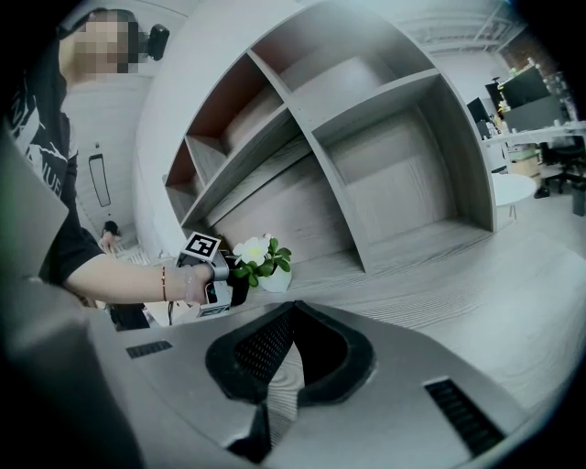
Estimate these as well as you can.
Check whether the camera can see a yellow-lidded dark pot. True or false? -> false
Which one's nearer, the little white pot or the point at (345, 226)? Reply in plain English. It may not be in the frame, in which case answer "null". -> The little white pot is in front.
Guess how far the point at (224, 160) is from the lens. Use cm. A rough figure will do. Reply in plain English. -> Its depth is about 42 cm.
What's the distance from my viewpoint to the point at (190, 233) (cm)? A rough figure will do. Reply in plain English. -> It's about 53 cm away.
